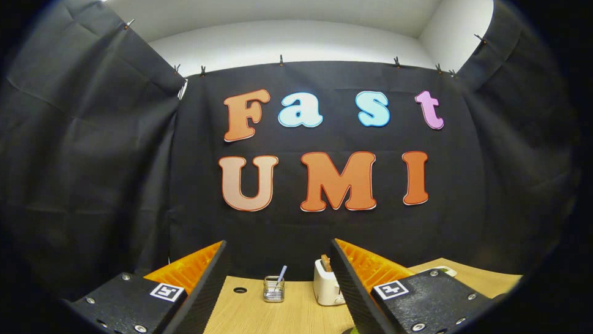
what's the real distance pixel (x=357, y=92) to pixel (x=399, y=263)
Answer:
103.4 centimeters
Please tell me whether pixel (x=350, y=60) or pixel (x=399, y=263) is farther from the camera.
Answer:
pixel (x=350, y=60)
What's the length of the vector from pixel (x=306, y=238) to pixel (x=400, y=256)?
Answer:
47.5 centimeters
So how far is pixel (x=350, y=60) from pixel (x=287, y=100)?
Answer:
55.9 centimeters
Which is further off, pixel (x=287, y=100) or pixel (x=400, y=256)?
Answer:
pixel (x=287, y=100)
Camera-to-pixel (x=357, y=92) range?
Answer:
99.0 centimeters
Is pixel (x=306, y=238) at less than 60 centimeters from the camera? (Y/N)
Answer:
N
